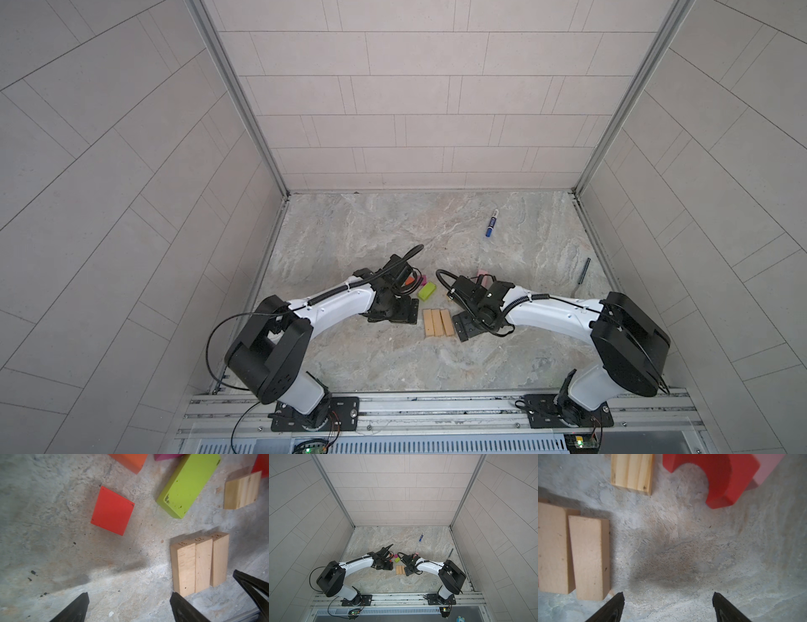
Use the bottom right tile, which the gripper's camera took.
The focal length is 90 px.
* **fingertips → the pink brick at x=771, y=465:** 14.0 cm.
